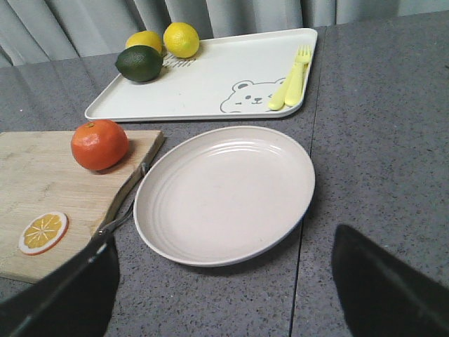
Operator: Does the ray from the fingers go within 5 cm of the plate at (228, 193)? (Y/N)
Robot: N
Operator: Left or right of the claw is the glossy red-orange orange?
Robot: left
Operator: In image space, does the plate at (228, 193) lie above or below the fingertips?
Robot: above
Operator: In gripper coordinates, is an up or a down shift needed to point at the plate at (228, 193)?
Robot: down
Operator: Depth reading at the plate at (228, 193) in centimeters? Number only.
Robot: 39
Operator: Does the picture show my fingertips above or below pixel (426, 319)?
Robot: above
